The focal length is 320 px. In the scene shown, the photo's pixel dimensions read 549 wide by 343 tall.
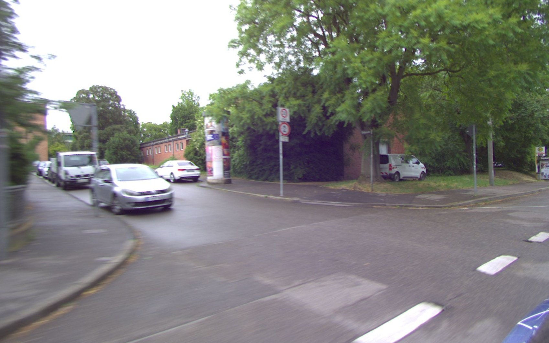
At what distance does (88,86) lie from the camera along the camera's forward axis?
6457 cm

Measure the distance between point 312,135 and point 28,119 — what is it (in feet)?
48.6

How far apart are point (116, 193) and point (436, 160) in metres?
26.6

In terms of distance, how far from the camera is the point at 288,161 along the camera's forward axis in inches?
793

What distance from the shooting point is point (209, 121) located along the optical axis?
18503 millimetres

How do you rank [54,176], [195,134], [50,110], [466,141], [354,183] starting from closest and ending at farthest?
[50,110]
[354,183]
[54,176]
[195,134]
[466,141]

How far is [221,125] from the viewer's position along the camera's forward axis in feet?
60.7

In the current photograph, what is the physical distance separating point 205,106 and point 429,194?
1115 centimetres

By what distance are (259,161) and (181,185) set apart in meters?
5.13

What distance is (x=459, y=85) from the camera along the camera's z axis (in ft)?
55.3

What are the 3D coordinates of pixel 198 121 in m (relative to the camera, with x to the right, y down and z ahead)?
(-6.13, -3.84, 25.52)

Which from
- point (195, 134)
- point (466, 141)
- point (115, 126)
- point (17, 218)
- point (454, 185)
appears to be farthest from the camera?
point (115, 126)

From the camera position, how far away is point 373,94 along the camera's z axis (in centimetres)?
1197

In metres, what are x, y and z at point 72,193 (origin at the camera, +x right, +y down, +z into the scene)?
(-9.91, 1.01, 15.69)

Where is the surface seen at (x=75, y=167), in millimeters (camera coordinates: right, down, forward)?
(-11168, -225, 17840)

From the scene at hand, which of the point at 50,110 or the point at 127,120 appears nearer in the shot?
the point at 50,110

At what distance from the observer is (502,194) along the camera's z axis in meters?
14.5

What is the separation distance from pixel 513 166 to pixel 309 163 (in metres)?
29.6

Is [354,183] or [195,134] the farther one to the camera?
[195,134]

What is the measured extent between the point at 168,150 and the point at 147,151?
976 centimetres

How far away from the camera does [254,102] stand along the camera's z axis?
16.5 m

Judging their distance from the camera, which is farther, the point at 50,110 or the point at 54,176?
the point at 54,176

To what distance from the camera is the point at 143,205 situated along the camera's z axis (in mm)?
9514
